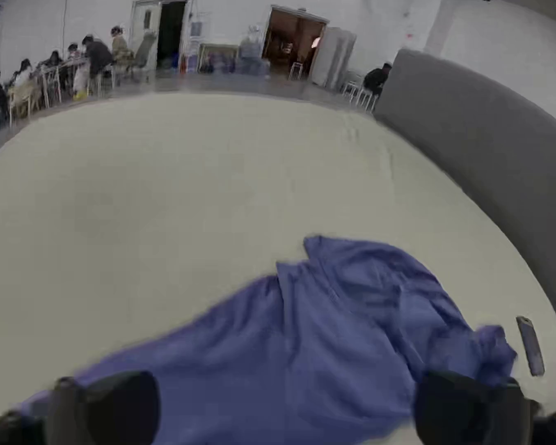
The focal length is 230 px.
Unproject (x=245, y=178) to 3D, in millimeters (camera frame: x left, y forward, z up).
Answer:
(65, 466, 89)

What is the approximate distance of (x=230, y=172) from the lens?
475 mm

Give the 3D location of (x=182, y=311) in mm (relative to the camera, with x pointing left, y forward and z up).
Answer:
(110, 240, -99)

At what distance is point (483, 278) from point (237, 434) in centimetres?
57.8

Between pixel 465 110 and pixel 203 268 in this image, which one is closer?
pixel 203 268

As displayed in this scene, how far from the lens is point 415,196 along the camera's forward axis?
1.920 ft

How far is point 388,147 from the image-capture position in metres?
0.87

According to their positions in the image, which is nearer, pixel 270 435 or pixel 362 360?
pixel 270 435

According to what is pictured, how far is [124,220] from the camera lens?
0.33 meters

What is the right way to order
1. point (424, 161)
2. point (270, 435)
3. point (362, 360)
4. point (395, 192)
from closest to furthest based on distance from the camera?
point (270, 435) → point (362, 360) → point (395, 192) → point (424, 161)

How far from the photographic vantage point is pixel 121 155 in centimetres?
47.3

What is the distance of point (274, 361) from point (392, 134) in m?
1.24

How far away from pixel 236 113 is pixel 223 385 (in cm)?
83.8

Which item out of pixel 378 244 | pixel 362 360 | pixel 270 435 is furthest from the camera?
pixel 378 244

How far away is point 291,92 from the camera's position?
442.2cm

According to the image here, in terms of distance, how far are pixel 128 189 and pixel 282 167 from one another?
327mm

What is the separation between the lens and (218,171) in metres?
0.47

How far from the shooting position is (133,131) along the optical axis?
58.7cm

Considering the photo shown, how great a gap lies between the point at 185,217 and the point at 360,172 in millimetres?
460

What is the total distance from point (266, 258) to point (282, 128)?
0.56 metres

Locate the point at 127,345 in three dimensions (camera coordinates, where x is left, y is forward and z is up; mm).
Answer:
(165, 193, -126)

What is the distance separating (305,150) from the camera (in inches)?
24.84

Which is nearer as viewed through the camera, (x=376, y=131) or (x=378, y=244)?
(x=378, y=244)
